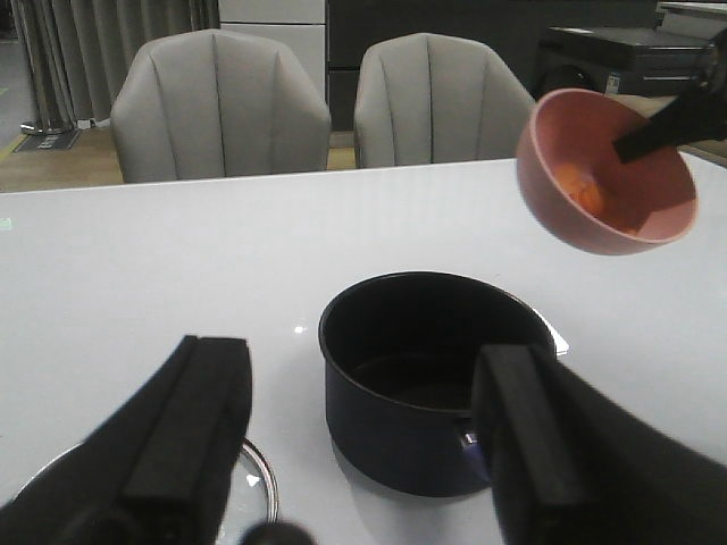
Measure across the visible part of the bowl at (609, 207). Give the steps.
Real size ≈ 12.6 cm
Edge pixels: (521, 135), (691, 224)
Size in pixels = √((691 − 521)² + (224 − 135)²) = 192 px
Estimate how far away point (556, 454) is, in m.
0.087
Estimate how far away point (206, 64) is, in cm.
129.9
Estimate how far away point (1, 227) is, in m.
0.724
